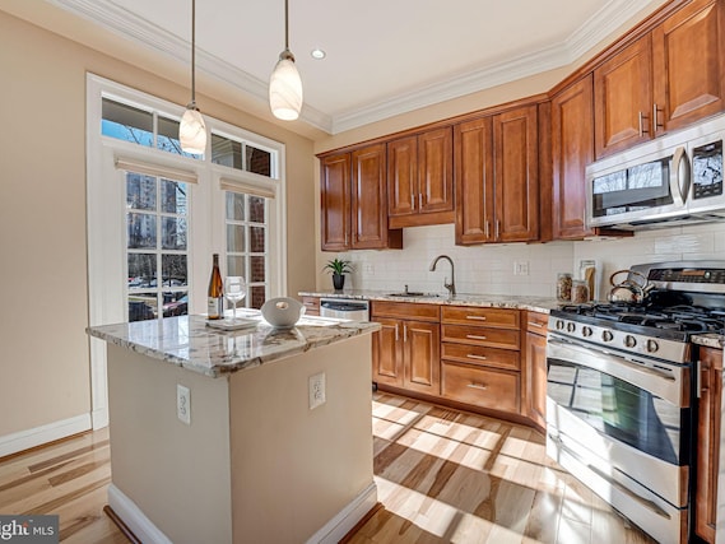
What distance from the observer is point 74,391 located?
2.62 meters

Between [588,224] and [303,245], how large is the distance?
296 centimetres

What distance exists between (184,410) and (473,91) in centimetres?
330

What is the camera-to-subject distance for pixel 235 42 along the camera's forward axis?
110 inches

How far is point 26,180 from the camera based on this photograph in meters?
2.41

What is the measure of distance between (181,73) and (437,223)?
243 cm

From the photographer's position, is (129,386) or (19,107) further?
(19,107)

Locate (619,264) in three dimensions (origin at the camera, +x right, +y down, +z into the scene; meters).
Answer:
(1.80, -0.05, 2.51)

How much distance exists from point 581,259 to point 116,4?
3.65 metres

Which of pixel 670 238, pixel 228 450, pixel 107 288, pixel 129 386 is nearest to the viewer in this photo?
pixel 228 450

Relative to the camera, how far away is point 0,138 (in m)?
2.32

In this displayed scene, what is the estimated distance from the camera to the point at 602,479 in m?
1.77

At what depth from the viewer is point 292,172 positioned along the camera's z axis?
4235 millimetres

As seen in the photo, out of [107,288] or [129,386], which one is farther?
[107,288]

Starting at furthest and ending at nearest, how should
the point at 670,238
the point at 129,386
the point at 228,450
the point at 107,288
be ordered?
the point at 107,288 > the point at 670,238 > the point at 129,386 > the point at 228,450

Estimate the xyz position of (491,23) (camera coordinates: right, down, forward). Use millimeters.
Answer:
(901, -1730, 2546)

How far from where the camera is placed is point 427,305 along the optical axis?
3000mm

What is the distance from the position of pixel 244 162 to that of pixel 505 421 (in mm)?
3315

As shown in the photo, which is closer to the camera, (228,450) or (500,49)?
(228,450)

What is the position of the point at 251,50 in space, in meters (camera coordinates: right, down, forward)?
(-0.85, -1.71, 2.90)

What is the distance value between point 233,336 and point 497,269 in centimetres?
252

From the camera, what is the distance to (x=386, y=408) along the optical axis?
119 inches

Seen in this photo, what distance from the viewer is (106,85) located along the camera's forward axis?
2764mm
